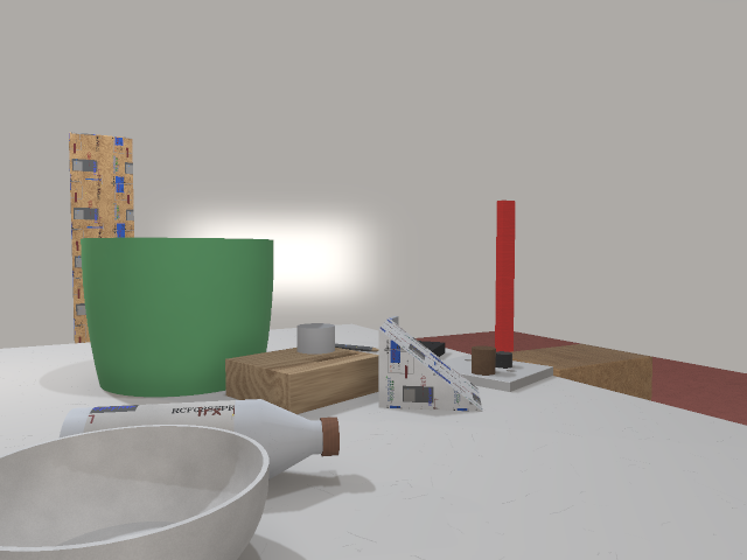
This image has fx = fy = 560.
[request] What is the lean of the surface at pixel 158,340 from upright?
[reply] 7°.
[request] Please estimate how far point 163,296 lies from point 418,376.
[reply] 31.6cm.
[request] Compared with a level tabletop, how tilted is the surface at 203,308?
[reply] 85°.
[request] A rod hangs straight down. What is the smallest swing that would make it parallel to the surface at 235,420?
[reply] 48°.
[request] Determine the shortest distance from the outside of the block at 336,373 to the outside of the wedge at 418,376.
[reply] 0.5cm.
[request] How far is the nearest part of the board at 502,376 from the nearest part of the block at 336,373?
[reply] 10.4cm.
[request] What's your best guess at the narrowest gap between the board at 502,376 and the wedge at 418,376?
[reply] 0.9cm.
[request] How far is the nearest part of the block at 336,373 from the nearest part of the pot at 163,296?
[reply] 1.5cm.
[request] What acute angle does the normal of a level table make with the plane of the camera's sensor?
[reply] 3°.
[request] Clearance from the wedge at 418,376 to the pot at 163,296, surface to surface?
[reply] 17.0cm.
